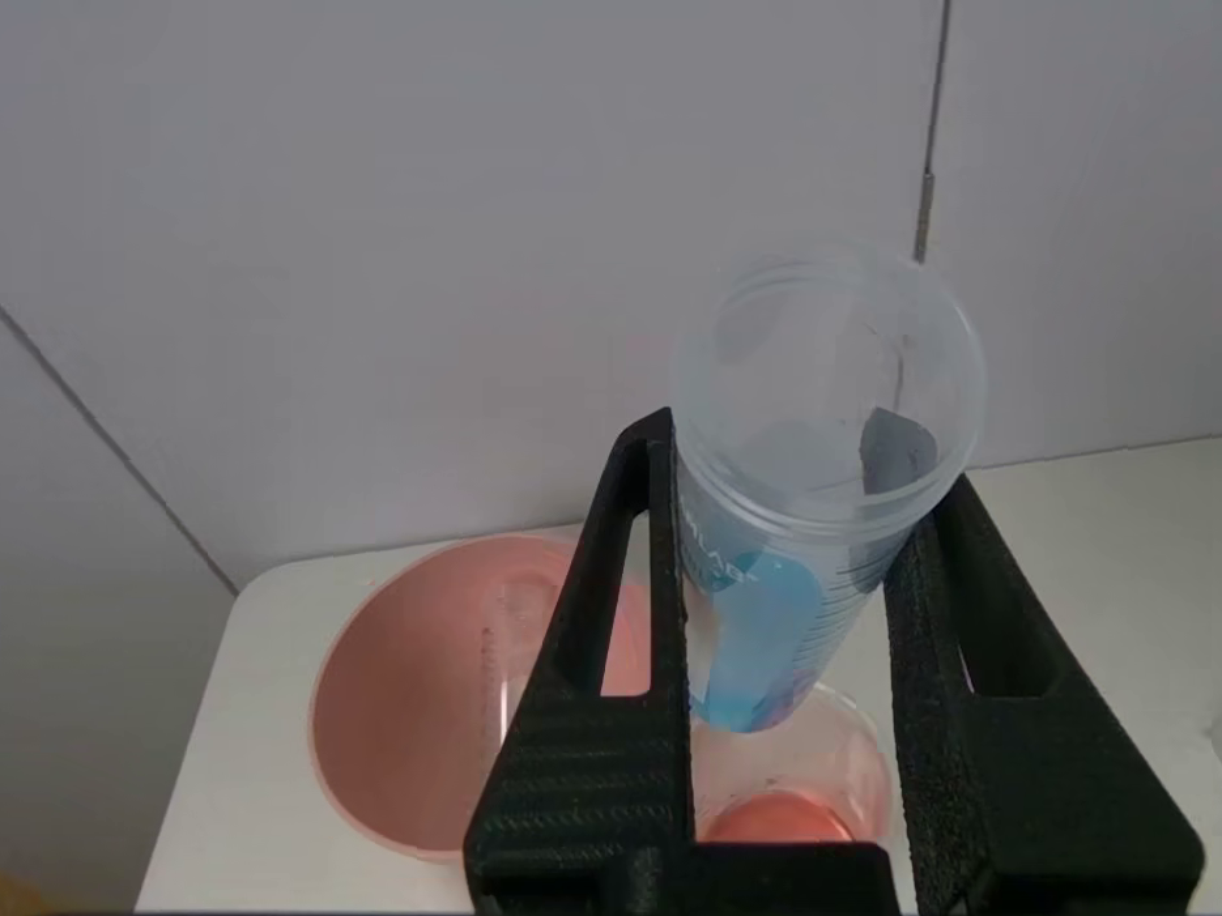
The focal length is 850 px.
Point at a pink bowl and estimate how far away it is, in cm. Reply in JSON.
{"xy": [439, 642], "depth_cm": 40.9}
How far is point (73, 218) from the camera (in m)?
0.326
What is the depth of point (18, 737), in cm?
59.3
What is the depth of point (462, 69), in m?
0.306
